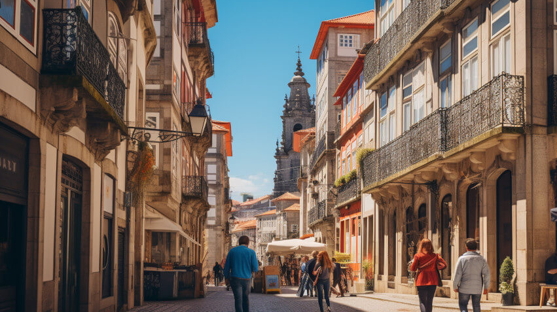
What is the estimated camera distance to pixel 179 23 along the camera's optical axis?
32217 mm

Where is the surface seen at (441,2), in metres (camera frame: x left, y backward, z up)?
(-4.51, -21.36, 4.26)

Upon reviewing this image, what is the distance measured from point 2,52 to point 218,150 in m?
66.5

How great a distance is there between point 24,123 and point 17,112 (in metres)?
0.33

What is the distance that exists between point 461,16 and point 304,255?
60.4 ft

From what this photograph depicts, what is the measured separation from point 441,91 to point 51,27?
1411 cm

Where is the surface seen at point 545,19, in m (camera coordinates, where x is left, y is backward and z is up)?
(-5.78, -16.68, 2.95)

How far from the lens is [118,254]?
18169 millimetres

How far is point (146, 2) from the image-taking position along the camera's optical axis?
2130cm

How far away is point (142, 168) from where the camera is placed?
1946 cm

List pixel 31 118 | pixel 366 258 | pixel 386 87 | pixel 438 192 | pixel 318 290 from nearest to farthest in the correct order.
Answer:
1. pixel 31 118
2. pixel 318 290
3. pixel 438 192
4. pixel 386 87
5. pixel 366 258

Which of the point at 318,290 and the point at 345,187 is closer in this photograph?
the point at 318,290

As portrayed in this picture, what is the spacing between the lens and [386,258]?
29.1 meters

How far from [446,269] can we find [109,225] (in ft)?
34.5

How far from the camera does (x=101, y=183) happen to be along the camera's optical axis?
50.8 ft

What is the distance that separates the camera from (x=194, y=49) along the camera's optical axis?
37.6 m

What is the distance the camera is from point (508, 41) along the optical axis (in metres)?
17.7

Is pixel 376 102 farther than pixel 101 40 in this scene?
Yes

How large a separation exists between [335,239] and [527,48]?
32442 mm

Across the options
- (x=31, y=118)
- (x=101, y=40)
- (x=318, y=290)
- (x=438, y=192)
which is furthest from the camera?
(x=438, y=192)

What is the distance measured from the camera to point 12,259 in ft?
33.0

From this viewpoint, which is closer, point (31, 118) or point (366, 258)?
point (31, 118)

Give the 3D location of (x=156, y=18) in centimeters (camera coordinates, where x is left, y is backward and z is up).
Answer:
(457, -2913, 516)
